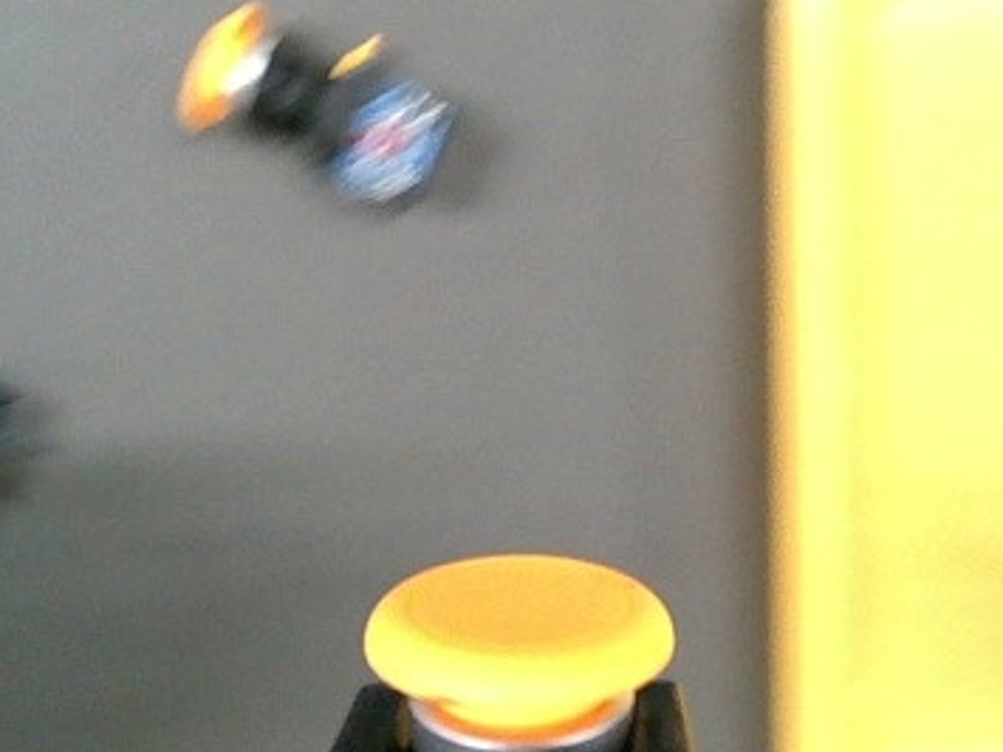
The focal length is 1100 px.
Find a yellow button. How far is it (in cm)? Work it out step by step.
Pixel: (512, 643)
Edges: (365, 645), (671, 645)
Apparent size = 671 - 365 = 306 px
Real size ≈ 4.0 cm
Distance = focal length * real size / apparent size = 1100 * 4.0 / 306 = 14.4 cm
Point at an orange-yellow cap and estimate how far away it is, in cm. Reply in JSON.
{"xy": [204, 103], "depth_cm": 34.3}
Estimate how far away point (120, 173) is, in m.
0.371
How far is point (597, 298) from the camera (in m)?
0.380
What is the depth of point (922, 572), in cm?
40.1
